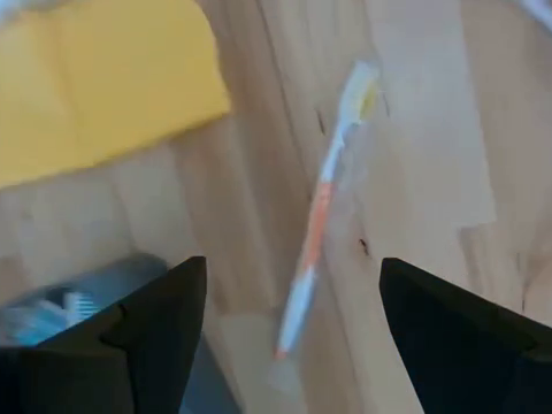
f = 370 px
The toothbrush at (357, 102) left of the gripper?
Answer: No
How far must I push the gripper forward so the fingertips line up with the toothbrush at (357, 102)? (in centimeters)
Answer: 12 centimeters
